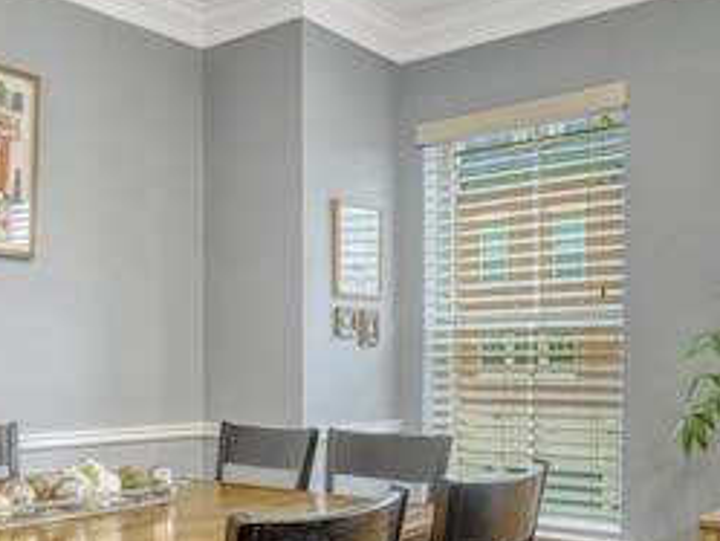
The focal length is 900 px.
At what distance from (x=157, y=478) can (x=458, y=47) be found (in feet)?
8.05

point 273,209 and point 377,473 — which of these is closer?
point 377,473

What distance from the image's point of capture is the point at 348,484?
141 inches

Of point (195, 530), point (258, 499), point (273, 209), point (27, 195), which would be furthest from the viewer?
point (273, 209)

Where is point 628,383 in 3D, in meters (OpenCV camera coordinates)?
(0.96, 0.43, 3.47)

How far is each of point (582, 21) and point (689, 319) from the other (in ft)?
3.91

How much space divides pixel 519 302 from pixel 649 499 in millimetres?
890

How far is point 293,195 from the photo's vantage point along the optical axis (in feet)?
11.4

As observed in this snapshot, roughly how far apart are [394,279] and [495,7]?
3.70 ft

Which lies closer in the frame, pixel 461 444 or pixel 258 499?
pixel 258 499

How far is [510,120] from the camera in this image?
378 centimetres

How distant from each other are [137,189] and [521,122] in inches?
59.6

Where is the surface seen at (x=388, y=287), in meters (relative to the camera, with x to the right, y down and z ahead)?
(0.11, 0.09, 3.95)

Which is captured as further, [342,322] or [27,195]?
[342,322]

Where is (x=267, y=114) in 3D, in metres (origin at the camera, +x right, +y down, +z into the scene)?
(-0.37, -0.59, 3.57)

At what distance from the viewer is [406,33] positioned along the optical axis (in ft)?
13.3

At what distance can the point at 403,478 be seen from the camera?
8.34 ft

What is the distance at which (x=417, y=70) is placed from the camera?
4.08 metres

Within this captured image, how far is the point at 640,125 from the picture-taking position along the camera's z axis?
355 centimetres

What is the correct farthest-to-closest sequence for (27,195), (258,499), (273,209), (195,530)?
(273,209), (27,195), (258,499), (195,530)

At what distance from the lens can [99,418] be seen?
3.18m

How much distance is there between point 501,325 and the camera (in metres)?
3.78

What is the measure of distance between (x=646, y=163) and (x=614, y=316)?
56 cm
